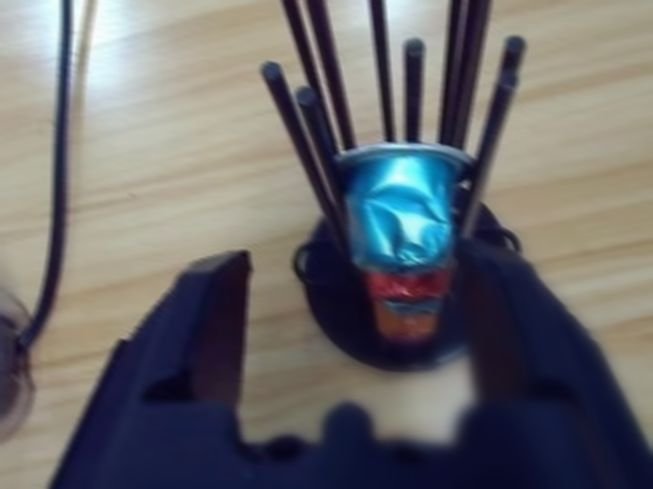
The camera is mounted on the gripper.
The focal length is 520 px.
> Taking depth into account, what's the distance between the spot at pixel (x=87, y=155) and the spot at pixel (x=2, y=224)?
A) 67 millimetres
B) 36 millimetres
A
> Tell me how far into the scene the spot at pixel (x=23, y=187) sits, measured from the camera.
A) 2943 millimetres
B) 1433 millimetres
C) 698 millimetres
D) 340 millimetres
D
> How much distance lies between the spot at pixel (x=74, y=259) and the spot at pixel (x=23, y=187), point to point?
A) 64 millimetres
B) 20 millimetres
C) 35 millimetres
A
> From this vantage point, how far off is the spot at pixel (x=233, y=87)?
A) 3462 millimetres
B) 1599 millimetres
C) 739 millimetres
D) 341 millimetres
D
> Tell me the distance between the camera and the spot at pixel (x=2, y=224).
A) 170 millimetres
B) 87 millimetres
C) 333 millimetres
C
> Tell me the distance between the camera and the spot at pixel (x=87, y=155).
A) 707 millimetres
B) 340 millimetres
B
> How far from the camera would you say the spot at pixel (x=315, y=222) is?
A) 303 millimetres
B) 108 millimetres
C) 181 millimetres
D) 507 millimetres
A
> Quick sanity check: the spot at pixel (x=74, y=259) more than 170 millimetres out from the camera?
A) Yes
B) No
A
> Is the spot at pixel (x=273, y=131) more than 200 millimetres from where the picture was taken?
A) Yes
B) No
A
